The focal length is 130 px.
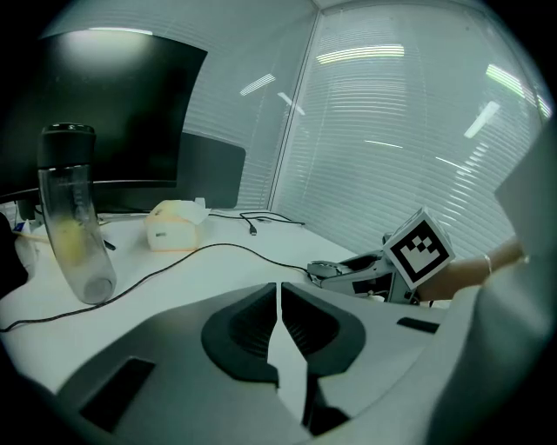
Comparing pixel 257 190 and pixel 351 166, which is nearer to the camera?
pixel 351 166

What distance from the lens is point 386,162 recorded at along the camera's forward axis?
1.146 ft

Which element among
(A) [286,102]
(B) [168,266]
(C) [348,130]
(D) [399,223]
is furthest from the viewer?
(A) [286,102]

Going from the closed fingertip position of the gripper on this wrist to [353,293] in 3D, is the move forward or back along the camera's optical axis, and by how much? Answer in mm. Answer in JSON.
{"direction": "forward", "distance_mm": 49}

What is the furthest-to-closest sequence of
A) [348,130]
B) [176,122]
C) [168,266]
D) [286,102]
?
[286,102] > [348,130] > [176,122] > [168,266]

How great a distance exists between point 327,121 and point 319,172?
23.9 cm

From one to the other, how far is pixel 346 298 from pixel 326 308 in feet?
0.068

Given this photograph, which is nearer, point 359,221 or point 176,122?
point 176,122

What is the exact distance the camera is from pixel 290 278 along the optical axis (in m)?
0.237

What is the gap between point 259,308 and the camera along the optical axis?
78 millimetres

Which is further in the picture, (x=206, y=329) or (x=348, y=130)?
(x=348, y=130)

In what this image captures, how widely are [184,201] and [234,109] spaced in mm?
393

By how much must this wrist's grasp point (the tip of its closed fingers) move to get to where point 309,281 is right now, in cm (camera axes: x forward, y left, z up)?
(12.9, -5.4, -6.3)

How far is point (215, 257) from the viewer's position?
9.42 inches

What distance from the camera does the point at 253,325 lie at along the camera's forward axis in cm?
7.0

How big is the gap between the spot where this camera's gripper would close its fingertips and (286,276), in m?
0.139

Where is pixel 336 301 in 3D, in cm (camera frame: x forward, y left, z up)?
(7.3, -3.8, -5.1)

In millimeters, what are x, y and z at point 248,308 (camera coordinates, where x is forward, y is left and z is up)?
(67, 17, -51)

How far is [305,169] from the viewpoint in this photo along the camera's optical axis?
0.574 metres

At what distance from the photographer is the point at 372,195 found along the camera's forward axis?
39.6cm

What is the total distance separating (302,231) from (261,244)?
0.694ft

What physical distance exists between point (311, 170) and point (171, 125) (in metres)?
0.519

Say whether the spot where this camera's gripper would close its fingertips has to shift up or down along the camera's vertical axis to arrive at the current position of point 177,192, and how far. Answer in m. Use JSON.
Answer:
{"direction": "up", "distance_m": 0.142}

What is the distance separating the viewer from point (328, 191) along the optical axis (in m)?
0.510

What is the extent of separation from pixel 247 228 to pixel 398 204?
50.1 centimetres

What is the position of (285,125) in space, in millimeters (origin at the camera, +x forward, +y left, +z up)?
(564, -36, 475)

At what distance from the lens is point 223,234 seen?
1.097 ft
